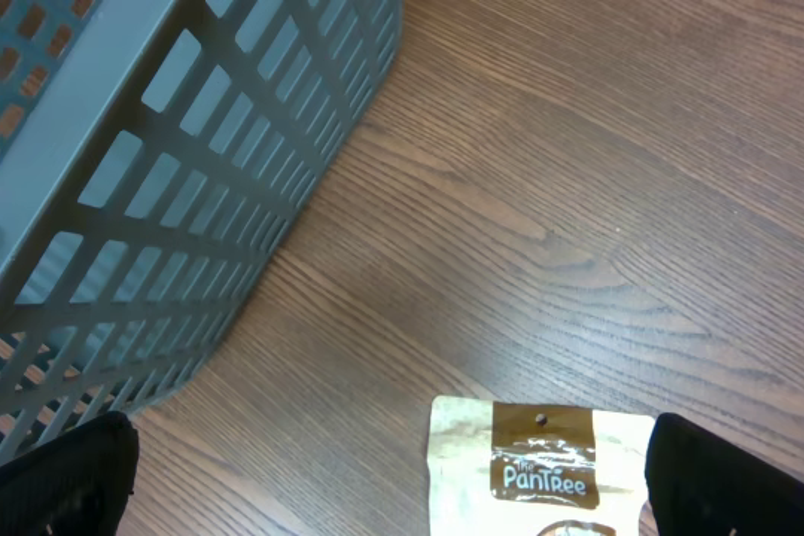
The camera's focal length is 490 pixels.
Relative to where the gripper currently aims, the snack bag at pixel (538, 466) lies 10.8 cm right and 20.3 cm down.
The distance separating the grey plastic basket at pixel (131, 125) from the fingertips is 11.8 cm.
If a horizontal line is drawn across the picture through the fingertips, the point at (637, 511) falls below it.
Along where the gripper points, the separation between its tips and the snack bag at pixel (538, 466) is 17.4 cm.
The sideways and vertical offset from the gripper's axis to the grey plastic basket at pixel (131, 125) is 7.6 cm left and 4.8 cm up.
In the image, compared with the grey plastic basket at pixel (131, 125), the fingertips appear lower.
